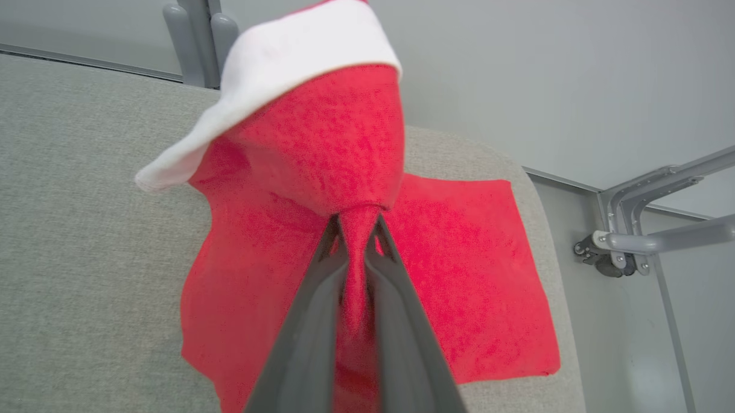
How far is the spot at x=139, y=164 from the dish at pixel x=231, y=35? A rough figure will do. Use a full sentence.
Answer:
I'd need a view that shows the dish, and this one doesn't.
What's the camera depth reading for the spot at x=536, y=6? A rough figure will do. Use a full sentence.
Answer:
The camera sees the spot at x=536, y=6 at a depth of 40 centimeters.
